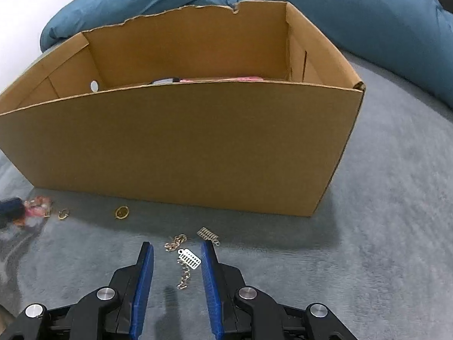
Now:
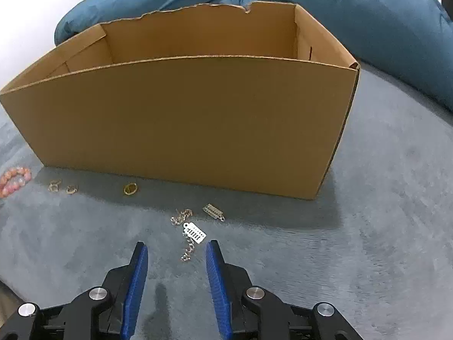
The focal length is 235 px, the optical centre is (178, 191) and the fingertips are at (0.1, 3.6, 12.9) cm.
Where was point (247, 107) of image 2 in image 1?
[241, 133]
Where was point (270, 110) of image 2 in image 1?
[266, 135]
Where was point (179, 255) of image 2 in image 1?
[175, 282]
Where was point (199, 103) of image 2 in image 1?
[189, 129]
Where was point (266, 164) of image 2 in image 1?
[262, 186]
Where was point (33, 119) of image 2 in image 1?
[18, 143]
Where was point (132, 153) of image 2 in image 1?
[121, 177]
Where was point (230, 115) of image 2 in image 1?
[223, 140]
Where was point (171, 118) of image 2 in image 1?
[160, 143]
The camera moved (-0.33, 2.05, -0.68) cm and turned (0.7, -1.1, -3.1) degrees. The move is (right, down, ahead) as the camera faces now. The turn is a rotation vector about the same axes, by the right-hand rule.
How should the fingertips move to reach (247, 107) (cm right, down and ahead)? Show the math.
Same point in image 1: (241, 133)
Lens distortion: too large to triangulate
Depth ~ 11.8 cm
Right of the camera ~ 3.7 cm
Down from the camera ~ -4.5 cm
From the fingertips = (right, down, depth) - fingertips = (3.7, -4.5, 11.8) - (0.1, 3.6, 12.9) = (3.6, -8.1, -1.1) cm
If I closed now, would that point be between the fingertips? no
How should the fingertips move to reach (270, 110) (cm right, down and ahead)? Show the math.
Same point in image 1: (266, 135)
Lens distortion: too large to triangulate
Depth ~ 11.5 cm
Right of the camera ~ 4.9 cm
Down from the camera ~ -4.4 cm
From the fingertips = (right, down, depth) - fingertips = (4.9, -4.4, 11.5) - (0.1, 3.6, 12.9) = (4.8, -8.0, -1.4) cm
If I closed now, would that point be between the fingertips? no
